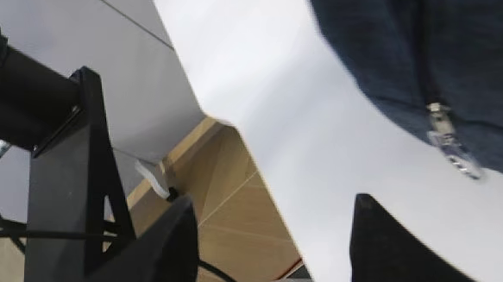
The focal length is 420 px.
Left or right of the gripper: the black stand near <75, 160>?
A. left
B. right
=> A.
Tell me the distance from the viewpoint to the black stand near <75, 160>.
A. 0.238 metres
B. 0.116 metres
C. 0.486 metres
D. 0.057 metres
=> C.
